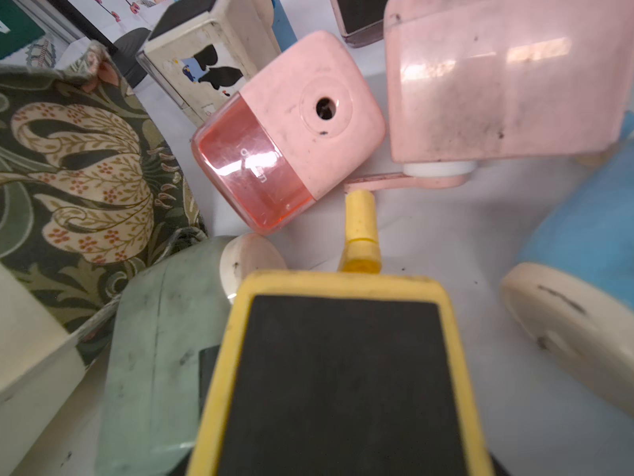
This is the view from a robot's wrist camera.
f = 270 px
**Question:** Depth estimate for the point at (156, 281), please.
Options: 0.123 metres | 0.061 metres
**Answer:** 0.123 metres

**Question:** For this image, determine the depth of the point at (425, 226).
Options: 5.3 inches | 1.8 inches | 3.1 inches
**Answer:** 5.3 inches

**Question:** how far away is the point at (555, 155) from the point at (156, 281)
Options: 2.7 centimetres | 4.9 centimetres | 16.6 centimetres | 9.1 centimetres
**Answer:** 16.6 centimetres

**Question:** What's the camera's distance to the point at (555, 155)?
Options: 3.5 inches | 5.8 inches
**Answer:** 3.5 inches

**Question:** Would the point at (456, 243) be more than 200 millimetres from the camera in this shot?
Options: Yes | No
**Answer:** No

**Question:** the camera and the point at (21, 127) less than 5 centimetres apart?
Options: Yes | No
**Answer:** No

